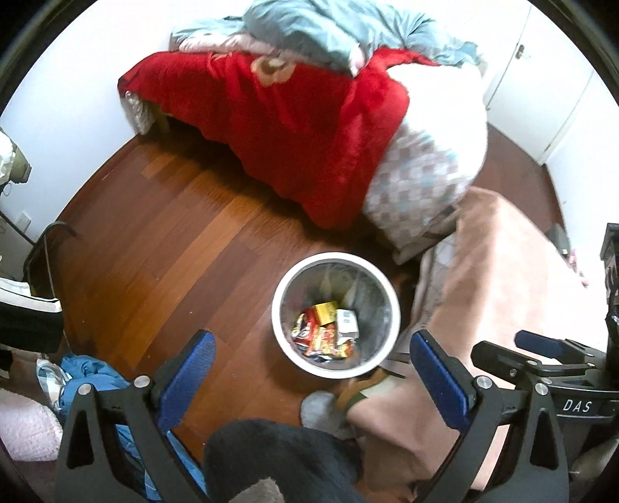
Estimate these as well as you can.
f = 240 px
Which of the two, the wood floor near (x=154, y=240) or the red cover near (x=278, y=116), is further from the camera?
wood floor
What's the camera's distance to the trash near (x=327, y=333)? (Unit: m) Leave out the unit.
0.579
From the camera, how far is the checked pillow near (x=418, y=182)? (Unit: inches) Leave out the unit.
18.1
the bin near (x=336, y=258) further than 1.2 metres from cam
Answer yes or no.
no
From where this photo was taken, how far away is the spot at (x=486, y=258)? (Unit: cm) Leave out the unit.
32.9
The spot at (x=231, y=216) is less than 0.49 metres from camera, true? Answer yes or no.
no
